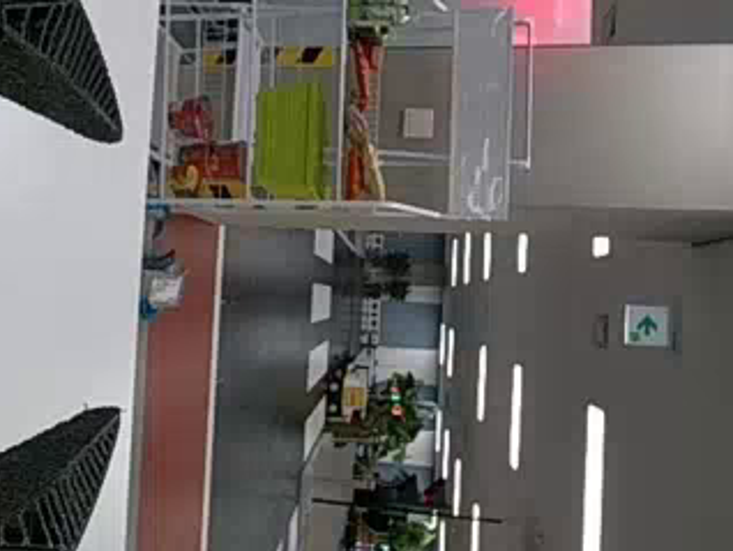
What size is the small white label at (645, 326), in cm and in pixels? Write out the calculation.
Actual span ≈ 23.9 cm
Edges: (625, 326), (669, 326)
Span in the image = 669 - 625 = 44 px
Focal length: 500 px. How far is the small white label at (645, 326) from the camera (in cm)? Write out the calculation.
Distance = focal length × actual span / span in the image = 500 × 23.9 / 44 = 271.6 cm
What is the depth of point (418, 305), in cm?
1336.0
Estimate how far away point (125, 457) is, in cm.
55.8
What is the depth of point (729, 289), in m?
2.44
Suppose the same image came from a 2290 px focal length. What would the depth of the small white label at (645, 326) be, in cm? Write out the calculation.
Distance = focal length × actual span / span in the image = 2290 × 23.9 / 44 = 1243.9 cm
